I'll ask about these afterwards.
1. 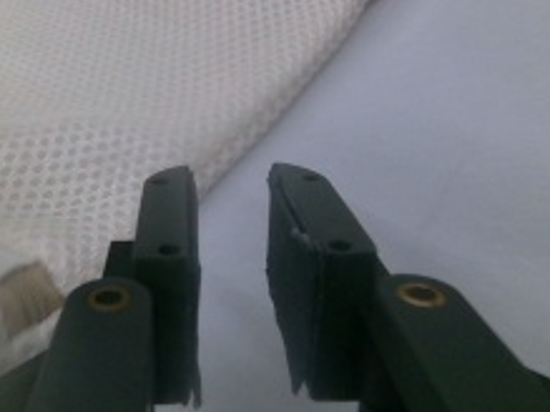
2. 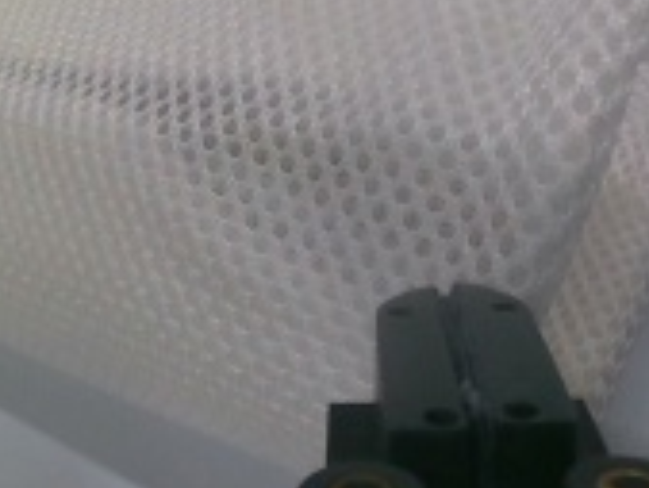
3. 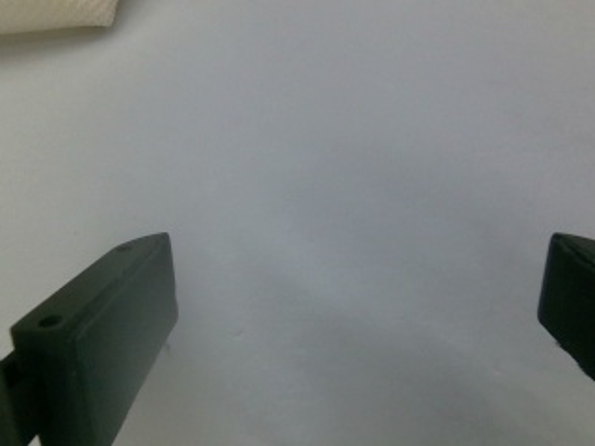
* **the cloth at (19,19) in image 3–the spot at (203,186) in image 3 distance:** 15.2cm
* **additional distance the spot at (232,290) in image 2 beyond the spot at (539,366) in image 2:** 7.0cm
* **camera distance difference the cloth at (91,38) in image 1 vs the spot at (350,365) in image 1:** 11.9cm
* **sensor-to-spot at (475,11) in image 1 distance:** 20.0cm
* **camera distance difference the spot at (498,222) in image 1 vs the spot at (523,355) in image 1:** 2.0cm
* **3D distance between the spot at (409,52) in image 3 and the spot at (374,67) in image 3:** 2.4cm
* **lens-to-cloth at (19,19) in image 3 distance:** 22.2cm
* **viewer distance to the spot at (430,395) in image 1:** 5.8cm
